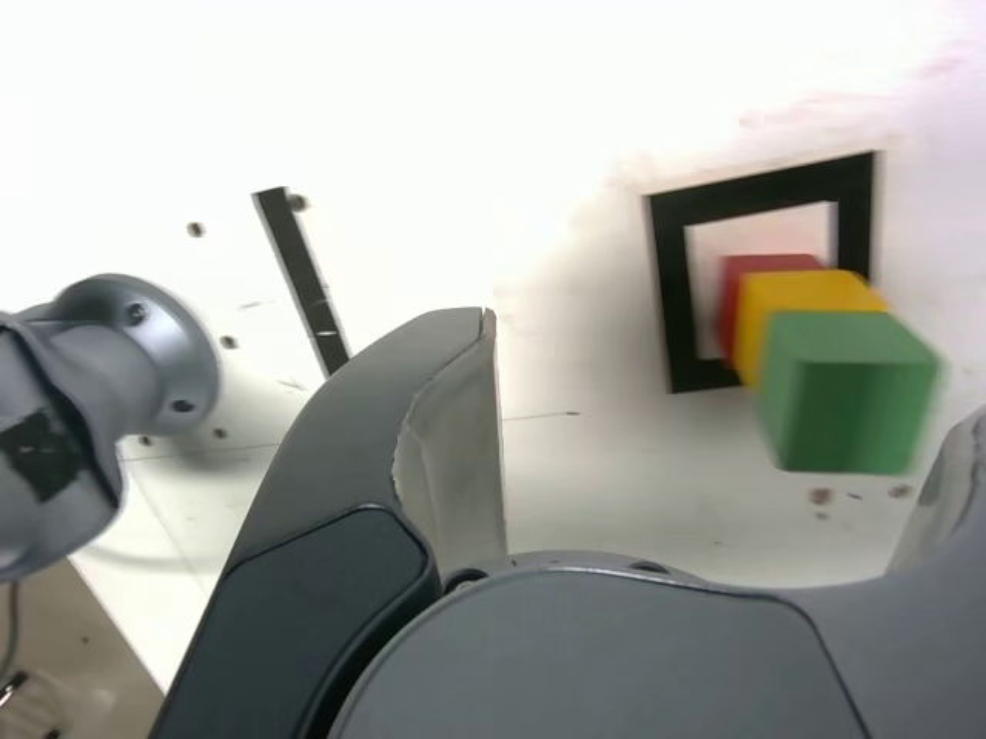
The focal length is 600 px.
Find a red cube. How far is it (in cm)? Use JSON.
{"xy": [731, 300], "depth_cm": 27.5}
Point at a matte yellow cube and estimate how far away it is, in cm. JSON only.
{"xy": [837, 291], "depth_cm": 22.1}
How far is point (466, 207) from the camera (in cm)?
29.2
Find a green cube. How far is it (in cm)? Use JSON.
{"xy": [848, 385], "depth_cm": 18.0}
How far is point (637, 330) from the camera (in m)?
0.307
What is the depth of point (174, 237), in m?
0.326
